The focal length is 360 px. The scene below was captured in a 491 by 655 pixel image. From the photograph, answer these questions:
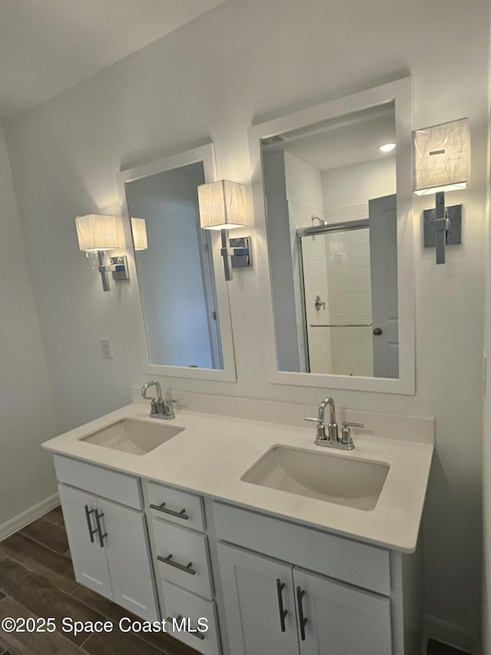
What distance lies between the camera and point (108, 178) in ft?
6.55

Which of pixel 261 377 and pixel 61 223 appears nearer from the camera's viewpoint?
pixel 261 377

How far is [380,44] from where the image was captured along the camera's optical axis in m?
1.24

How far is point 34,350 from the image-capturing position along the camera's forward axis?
256cm

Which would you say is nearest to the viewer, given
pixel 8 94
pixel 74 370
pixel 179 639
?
pixel 179 639

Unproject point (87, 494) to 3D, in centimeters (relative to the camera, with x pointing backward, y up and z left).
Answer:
(-166, -76, 72)

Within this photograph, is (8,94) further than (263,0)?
Yes

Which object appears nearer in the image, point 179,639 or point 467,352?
point 467,352

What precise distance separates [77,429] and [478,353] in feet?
6.00

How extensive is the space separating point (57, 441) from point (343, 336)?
4.66 feet

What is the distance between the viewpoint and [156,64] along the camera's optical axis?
1.70 meters

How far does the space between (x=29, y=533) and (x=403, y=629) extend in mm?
2382

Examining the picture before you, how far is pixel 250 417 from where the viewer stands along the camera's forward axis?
175 cm

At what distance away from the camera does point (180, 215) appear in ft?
6.06

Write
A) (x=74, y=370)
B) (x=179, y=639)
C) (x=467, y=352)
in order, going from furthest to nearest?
(x=74, y=370)
(x=179, y=639)
(x=467, y=352)

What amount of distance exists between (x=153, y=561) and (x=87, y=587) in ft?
2.25

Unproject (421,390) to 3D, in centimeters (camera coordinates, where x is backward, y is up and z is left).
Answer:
(-136, -24, -66)

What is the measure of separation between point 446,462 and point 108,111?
226 centimetres

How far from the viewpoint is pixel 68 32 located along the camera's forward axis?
1.57 metres

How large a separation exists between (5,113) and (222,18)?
1544 mm

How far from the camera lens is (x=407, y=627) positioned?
110cm

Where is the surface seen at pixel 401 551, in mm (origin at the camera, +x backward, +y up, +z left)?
(-907, -559, -390)

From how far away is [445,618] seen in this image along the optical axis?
1454mm
